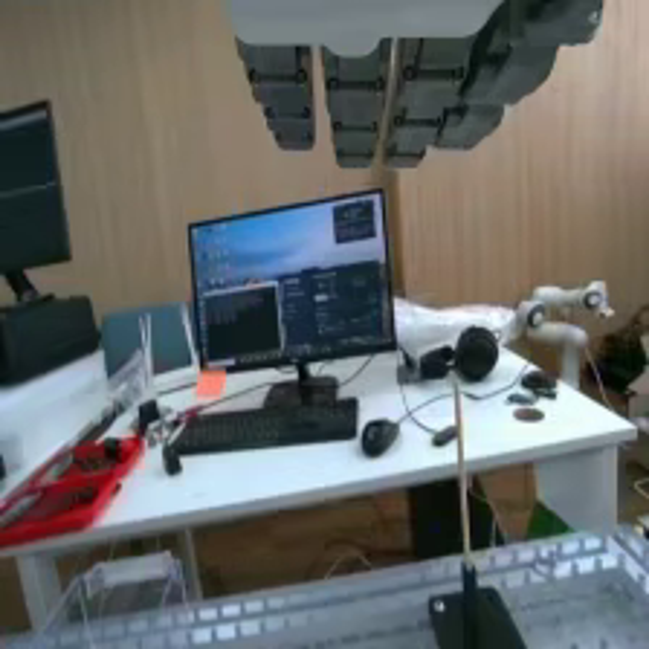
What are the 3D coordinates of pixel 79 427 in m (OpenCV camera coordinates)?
(-0.723, 0.228, 1.143)

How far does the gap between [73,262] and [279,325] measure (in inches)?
89.66

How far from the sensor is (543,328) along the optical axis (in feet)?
8.184

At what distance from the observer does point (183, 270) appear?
2684 mm

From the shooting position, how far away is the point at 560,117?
98.30 inches

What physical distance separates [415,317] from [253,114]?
6.333ft

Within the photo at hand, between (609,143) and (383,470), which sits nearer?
(383,470)

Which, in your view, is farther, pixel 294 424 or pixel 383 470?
pixel 294 424

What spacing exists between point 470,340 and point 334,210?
439 mm

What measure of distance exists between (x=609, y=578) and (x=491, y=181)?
2.435 metres

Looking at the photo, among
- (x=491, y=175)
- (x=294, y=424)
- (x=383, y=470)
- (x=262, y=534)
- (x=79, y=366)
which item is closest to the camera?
(x=383, y=470)

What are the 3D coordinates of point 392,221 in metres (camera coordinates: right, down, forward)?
(0.424, -0.511, 2.648)

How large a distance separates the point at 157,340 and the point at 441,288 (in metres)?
1.846

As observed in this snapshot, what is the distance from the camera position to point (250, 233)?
1.077 meters

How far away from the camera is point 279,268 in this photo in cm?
107.0

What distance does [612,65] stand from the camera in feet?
8.097

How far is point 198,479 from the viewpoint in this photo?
2.621 ft

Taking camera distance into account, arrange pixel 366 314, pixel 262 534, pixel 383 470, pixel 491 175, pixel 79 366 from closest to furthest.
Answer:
pixel 383 470, pixel 366 314, pixel 79 366, pixel 262 534, pixel 491 175

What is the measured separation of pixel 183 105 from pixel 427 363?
223.9cm

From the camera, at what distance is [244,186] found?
2.638m

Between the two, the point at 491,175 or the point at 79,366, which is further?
the point at 491,175

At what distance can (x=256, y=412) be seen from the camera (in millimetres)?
1010

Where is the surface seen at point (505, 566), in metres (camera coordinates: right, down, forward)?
(0.186, 0.193, 0.415)
